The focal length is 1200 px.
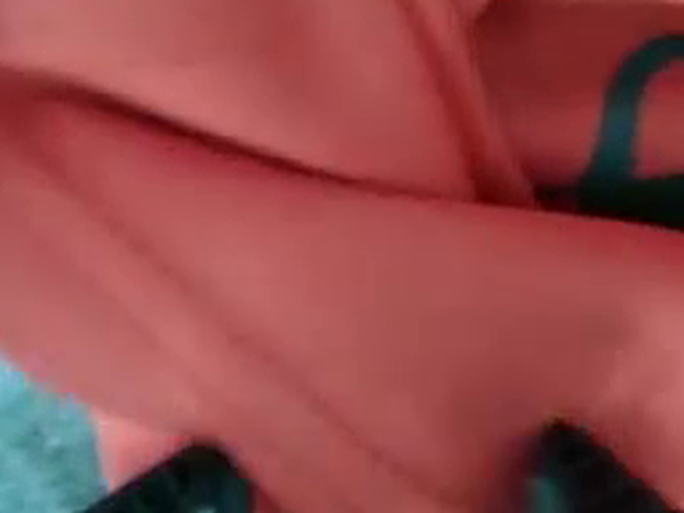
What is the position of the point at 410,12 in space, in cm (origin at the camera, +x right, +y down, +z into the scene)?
(0.6, -2.2, 10.9)

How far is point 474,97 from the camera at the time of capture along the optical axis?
113 mm

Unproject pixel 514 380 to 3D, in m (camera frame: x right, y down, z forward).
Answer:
(0.018, 0.013, 0.123)

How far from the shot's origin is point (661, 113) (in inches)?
4.73

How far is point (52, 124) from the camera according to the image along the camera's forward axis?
0.371 feet

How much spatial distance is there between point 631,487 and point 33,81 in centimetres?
6.8

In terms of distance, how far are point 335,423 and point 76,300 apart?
3.0 centimetres

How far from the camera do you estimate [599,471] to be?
0.117 meters

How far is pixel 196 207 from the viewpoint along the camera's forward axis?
0.115 m

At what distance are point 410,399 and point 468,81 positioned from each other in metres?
0.034

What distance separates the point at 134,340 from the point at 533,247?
41 mm

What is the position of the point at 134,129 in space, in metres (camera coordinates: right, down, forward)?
(-0.020, -0.012, 0.114)

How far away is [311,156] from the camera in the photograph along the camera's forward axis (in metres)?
0.112

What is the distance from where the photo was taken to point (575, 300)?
11.9cm

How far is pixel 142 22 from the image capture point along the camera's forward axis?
106 millimetres

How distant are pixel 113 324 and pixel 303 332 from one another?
0.019 meters

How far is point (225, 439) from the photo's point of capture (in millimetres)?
127
